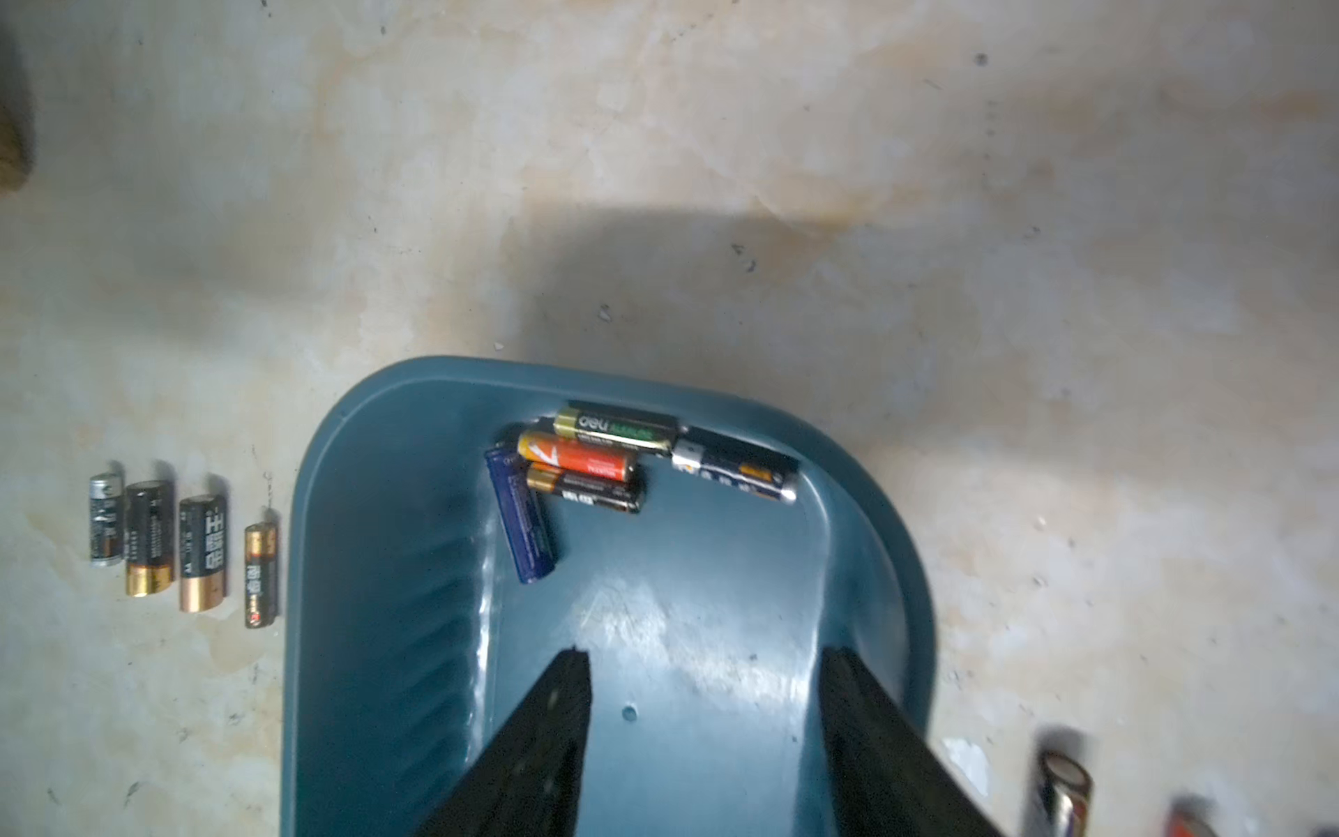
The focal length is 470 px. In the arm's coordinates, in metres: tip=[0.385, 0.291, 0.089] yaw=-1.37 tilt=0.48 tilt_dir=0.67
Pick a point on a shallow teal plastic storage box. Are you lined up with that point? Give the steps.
Shallow teal plastic storage box: at (704, 594)
Where the gripper would land: (744, 559)
Error right in the picture ~ -0.014 m
Error up in the picture ~ -0.013 m
Picture right, in the arm's axes = (cos(yaw), sin(yaw)) = (cos(-1.37), sin(-1.37)) = (0.199, -0.980)
Picture up, in the arm's axes = (-sin(yaw), cos(yaw)) = (0.980, 0.199)
Move = error right * picture right + error up * picture up = -0.014 * (0.199, -0.980) + (-0.013) * (0.980, 0.199) = (-0.016, 0.011) m
New position = tip + move = (0.385, 0.291) + (-0.016, 0.011) = (0.369, 0.302) m
Distance to move = sqrt((-0.016)**2 + 0.011**2) = 0.019 m
Lined up (within 0.02 m)? 0.019 < 0.02, so yes
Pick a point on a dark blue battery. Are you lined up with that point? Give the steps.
Dark blue battery: at (523, 524)
Where the gripper would land: (744, 559)
Error right in the picture ~ -0.079 m
Error up in the picture ~ 0.009 m
Picture right, in the arm's axes = (cos(yaw), sin(yaw)) = (cos(-1.37), sin(-1.37)) = (0.199, -0.980)
Picture up, in the arm's axes = (-sin(yaw), cos(yaw)) = (0.980, 0.199)
Move = error right * picture right + error up * picture up = -0.079 * (0.199, -0.980) + 0.009 * (0.980, 0.199) = (-0.007, 0.079) m
New position = tip + move = (0.385, 0.291) + (-0.007, 0.079) = (0.378, 0.370) m
Distance to move = sqrt((-0.007)**2 + 0.079**2) = 0.079 m
Lined up (within 0.02 m)? 0.079 >= 0.02, so no
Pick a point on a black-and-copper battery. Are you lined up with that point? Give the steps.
Black-and-copper battery: at (202, 515)
Where the gripper would land: (744, 559)
Error right in the picture ~ -0.246 m
Error up in the picture ~ -0.001 m
Picture right, in the arm's axes = (cos(yaw), sin(yaw)) = (cos(-1.37), sin(-1.37)) = (0.199, -0.980)
Picture up, in the arm's axes = (-sin(yaw), cos(yaw)) = (0.980, 0.199)
Move = error right * picture right + error up * picture up = -0.246 * (0.199, -0.980) + (-0.001) * (0.980, 0.199) = (-0.050, 0.241) m
New position = tip + move = (0.385, 0.291) + (-0.050, 0.241) = (0.335, 0.532) m
Distance to move = sqrt((-0.050)**2 + 0.241**2) = 0.246 m
Lined up (within 0.02 m)? 0.246 >= 0.02, so no
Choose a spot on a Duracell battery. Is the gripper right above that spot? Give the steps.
Duracell battery: at (262, 536)
Where the gripper would land: (744, 559)
Error right in the picture ~ -0.215 m
Error up in the picture ~ -0.008 m (measured in the arm's xy plane; from this camera angle, the point appears above the landing spot)
Picture right, in the arm's axes = (cos(yaw), sin(yaw)) = (cos(-1.37), sin(-1.37)) = (0.199, -0.980)
Picture up, in the arm's axes = (-sin(yaw), cos(yaw)) = (0.980, 0.199)
Move = error right * picture right + error up * picture up = -0.215 * (0.199, -0.980) + (-0.008) * (0.980, 0.199) = (-0.051, 0.209) m
New position = tip + move = (0.385, 0.291) + (-0.051, 0.209) = (0.334, 0.500) m
Distance to move = sqrt((-0.051)**2 + 0.209**2) = 0.215 m
Lined up (within 0.02 m)? 0.215 >= 0.02, so no
